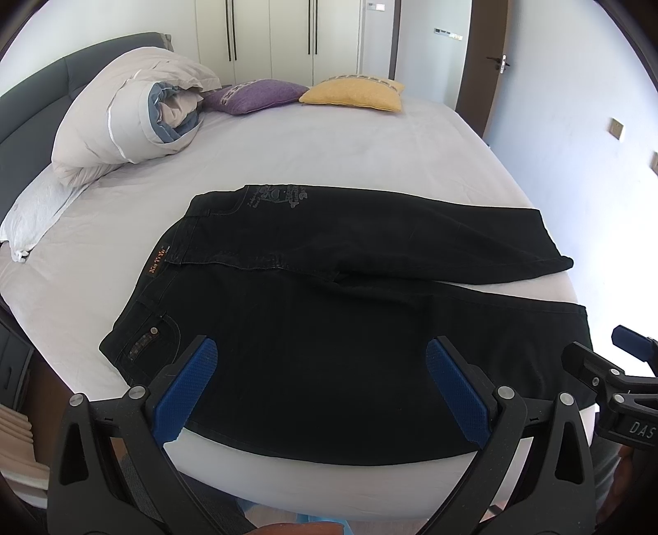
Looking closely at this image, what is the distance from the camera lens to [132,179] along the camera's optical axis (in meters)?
0.540

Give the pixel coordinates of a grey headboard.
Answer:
[37, 98]

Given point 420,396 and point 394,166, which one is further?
point 394,166

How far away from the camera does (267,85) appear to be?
828mm

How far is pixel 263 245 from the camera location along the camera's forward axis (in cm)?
38.2

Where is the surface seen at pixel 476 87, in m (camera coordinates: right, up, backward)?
(1.377, 1.658, -1.585)

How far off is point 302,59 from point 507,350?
2273 millimetres

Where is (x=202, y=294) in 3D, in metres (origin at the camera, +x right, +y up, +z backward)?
(-0.169, -0.034, -0.318)

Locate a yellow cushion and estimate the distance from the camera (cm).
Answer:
(353, 94), 86.5 cm

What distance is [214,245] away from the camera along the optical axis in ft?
1.238

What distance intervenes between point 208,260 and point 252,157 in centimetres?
35.0

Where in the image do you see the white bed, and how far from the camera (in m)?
(330, 156), 0.589 m

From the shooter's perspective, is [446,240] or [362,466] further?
[446,240]

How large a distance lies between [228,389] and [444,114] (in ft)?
4.414

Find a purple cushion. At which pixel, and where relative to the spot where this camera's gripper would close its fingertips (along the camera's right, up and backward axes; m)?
[255,94], offset (-0.276, 0.715, -0.671)

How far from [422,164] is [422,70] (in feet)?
9.588

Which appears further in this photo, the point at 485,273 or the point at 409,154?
the point at 409,154

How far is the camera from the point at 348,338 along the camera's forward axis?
0.970 feet

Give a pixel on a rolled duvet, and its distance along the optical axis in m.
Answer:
[136, 111], 0.404 m

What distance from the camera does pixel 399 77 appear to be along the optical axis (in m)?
2.380

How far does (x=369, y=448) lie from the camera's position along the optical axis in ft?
0.676

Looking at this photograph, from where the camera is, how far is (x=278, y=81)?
2.827 feet
